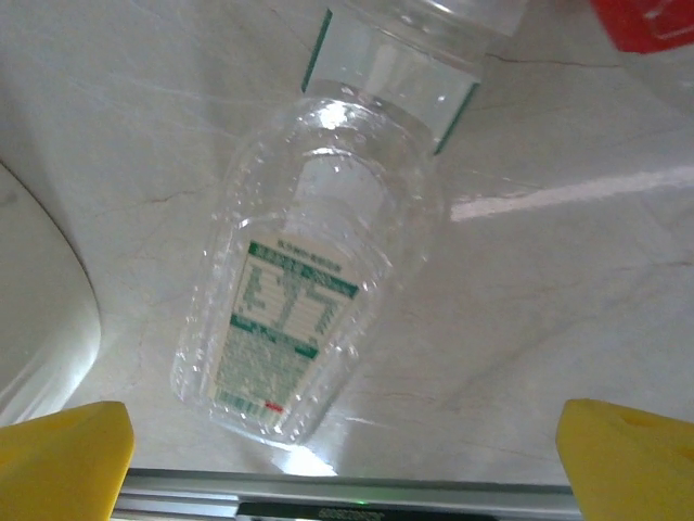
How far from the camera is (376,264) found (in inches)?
6.76

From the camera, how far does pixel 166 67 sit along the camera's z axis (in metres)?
0.142

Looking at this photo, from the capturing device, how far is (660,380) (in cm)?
18.0

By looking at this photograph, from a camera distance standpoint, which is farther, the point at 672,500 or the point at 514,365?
the point at 514,365

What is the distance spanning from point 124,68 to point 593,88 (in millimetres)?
150

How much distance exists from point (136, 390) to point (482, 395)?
207mm

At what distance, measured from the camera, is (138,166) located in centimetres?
16.7

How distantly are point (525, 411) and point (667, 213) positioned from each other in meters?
0.115

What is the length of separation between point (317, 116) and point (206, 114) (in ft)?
0.131

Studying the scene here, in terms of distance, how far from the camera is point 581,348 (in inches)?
7.02

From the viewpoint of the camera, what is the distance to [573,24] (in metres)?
0.114

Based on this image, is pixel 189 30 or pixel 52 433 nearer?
pixel 52 433

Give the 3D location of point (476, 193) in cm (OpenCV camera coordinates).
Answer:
(4.7, -2.4, 14.7)

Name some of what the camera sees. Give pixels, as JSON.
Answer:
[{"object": "clear bottle", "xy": [294, 315]}]

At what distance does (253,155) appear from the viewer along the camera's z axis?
15.5 centimetres

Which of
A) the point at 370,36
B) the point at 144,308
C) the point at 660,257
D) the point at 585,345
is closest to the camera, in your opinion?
the point at 370,36

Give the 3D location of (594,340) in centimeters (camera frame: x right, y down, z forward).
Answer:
(10.5, 3.2, 17.4)

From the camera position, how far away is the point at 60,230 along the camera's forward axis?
0.194 m
